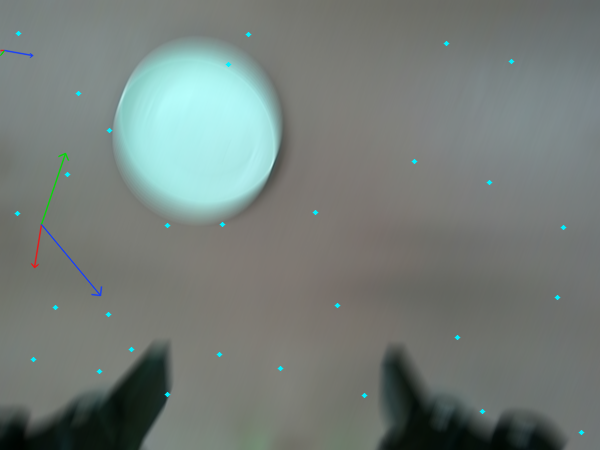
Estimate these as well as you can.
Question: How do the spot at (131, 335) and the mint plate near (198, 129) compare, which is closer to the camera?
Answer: The mint plate near (198, 129)

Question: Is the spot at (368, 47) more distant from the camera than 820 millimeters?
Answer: No

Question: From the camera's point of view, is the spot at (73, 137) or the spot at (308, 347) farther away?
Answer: The spot at (308, 347)

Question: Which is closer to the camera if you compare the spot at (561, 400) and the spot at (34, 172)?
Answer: The spot at (34, 172)

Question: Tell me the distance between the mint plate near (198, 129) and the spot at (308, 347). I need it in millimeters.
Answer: ~393 millimeters

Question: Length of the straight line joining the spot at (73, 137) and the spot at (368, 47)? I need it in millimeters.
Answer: ~448 millimeters

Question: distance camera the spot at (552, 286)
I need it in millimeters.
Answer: ~593 millimeters

